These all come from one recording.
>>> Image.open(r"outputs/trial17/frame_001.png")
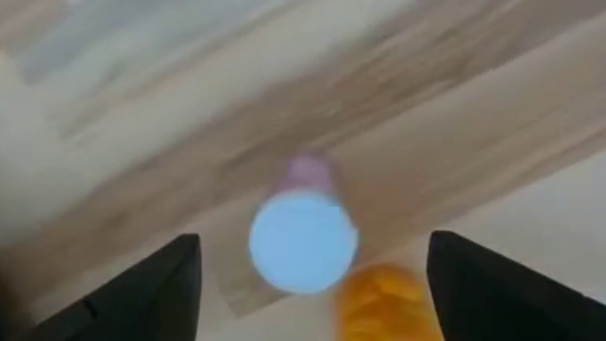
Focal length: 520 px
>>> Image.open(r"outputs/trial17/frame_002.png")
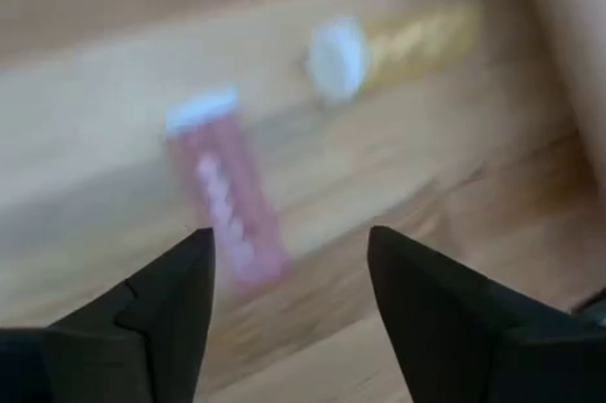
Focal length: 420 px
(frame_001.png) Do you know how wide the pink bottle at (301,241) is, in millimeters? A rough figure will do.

That'd be about 26 millimetres.

